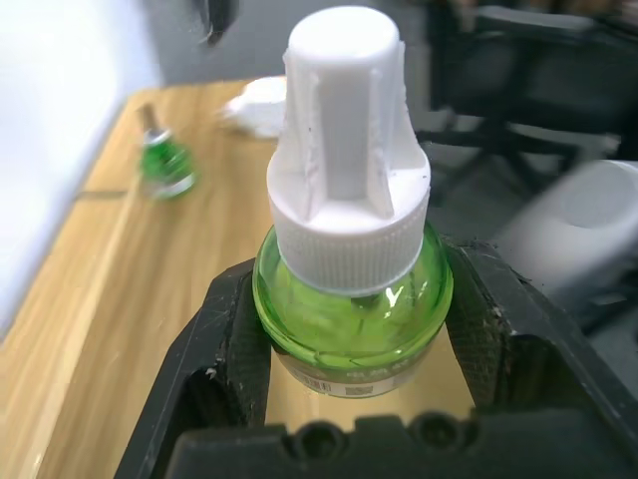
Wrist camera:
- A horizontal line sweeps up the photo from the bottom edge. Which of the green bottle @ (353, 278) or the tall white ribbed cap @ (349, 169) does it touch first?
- the green bottle
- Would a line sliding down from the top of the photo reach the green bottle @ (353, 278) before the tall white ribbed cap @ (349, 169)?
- no
